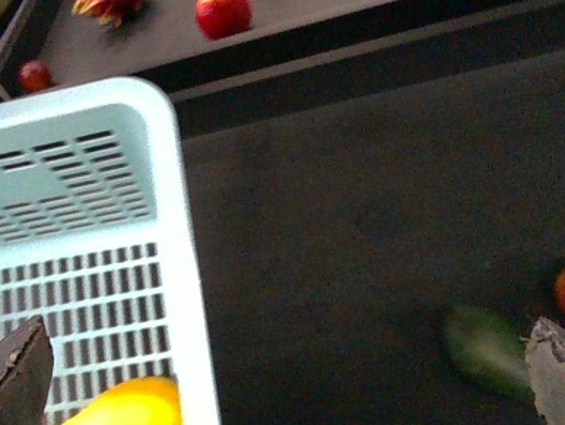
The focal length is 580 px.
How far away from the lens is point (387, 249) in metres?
0.64

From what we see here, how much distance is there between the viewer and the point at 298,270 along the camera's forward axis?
2.150 ft

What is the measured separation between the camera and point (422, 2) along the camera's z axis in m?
0.80

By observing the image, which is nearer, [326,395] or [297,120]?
[326,395]

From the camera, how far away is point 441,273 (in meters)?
0.61

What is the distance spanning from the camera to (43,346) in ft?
0.32

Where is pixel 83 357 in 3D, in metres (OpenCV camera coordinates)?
(-0.175, 0.128, 0.501)

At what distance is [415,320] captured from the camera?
0.58 metres

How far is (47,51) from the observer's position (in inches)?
44.38

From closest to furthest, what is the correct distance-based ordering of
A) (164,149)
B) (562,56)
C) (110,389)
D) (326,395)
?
(164,149) < (110,389) < (326,395) < (562,56)

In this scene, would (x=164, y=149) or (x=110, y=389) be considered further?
(x=110, y=389)

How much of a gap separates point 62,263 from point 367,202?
349mm

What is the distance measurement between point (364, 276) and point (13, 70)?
2.636 ft

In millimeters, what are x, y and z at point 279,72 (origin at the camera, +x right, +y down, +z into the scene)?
(-5, -187, 773)

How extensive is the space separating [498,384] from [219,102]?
0.49 m

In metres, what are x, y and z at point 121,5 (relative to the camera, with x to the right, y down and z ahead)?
(-0.307, -0.398, 1.076)

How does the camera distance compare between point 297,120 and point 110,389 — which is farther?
point 297,120

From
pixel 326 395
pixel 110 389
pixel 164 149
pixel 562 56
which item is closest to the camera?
pixel 164 149

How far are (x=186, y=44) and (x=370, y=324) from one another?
2.052 ft

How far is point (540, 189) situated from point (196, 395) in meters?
0.49

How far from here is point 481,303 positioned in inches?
22.63

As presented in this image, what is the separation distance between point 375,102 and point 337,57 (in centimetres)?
7.8

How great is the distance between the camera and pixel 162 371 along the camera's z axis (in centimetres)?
48.6
